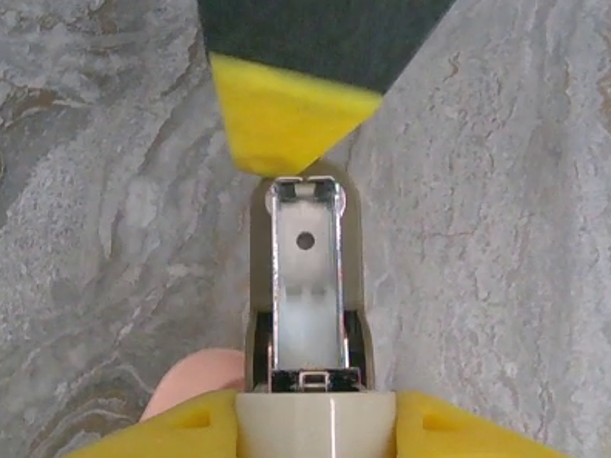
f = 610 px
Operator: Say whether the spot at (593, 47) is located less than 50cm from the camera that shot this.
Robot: Yes
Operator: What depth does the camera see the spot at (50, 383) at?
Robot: The estimated depth of the spot at (50, 383) from the camera is 24.6cm.
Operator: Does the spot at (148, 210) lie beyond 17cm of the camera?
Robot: Yes
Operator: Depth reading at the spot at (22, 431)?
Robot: The spot at (22, 431) has a depth from the camera of 24.1cm.
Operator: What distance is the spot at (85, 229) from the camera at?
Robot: The spot at (85, 229) sits 26.7cm from the camera.
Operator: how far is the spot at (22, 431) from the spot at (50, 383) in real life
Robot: The spot at (50, 383) and the spot at (22, 431) are 2.0cm apart.
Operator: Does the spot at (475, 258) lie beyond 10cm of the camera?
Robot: Yes
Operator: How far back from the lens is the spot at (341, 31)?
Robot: The distance between the lens and the spot at (341, 31) is 11.0cm.
